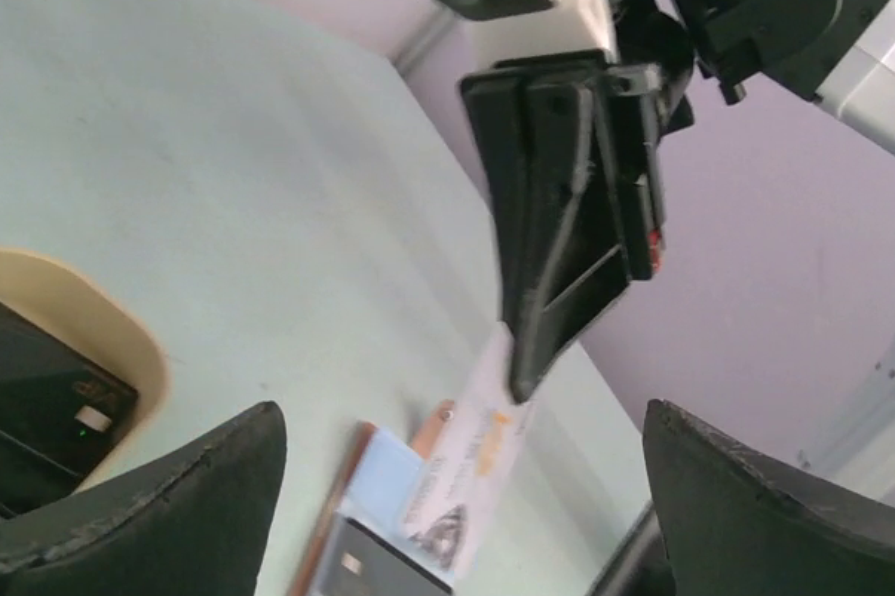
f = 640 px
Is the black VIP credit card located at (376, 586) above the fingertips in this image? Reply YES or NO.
NO

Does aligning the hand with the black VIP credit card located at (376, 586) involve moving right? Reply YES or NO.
NO

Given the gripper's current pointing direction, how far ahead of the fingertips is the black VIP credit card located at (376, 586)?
approx. 3.5 cm

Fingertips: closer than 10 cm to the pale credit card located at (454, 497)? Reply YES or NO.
YES

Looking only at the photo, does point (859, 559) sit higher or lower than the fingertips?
lower

